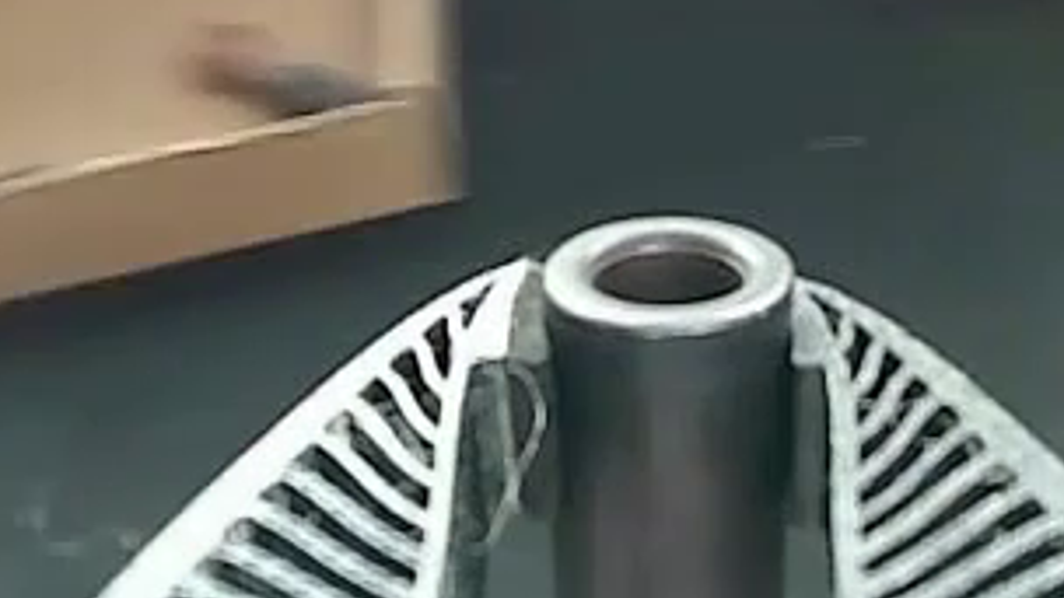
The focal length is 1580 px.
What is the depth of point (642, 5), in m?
0.51
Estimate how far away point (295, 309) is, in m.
0.43
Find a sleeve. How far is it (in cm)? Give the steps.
Location: (666, 494)
Endpoints: (554, 475), (792, 475)
Size in the image = 792 − 554 = 238 px
True size ≈ 1.9 cm
Depth = focal length × true size / size in the image = 1580 × 1.9 / 238 = 12.6 cm
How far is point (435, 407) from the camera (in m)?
0.12
